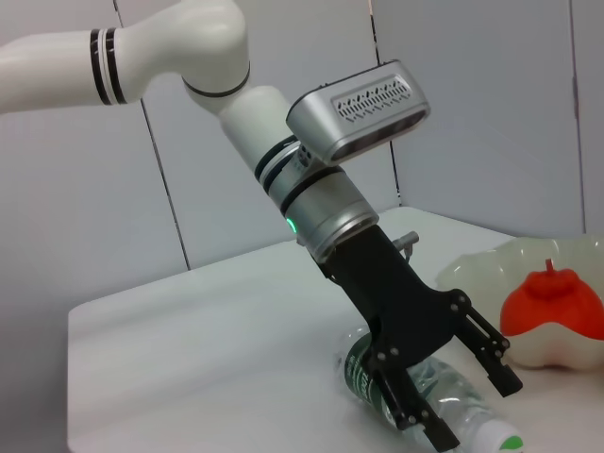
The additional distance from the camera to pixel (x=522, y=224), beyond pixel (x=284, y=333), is 13.6 centimetres.
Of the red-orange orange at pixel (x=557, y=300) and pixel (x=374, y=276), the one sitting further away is the red-orange orange at pixel (x=557, y=300).
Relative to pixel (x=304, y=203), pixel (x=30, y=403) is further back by 49.6 centimetres.
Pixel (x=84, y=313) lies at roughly 83.8 centimetres from the camera.
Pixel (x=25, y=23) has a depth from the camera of 78.2 centimetres.
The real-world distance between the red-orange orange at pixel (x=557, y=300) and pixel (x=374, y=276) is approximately 19.6 centimetres.
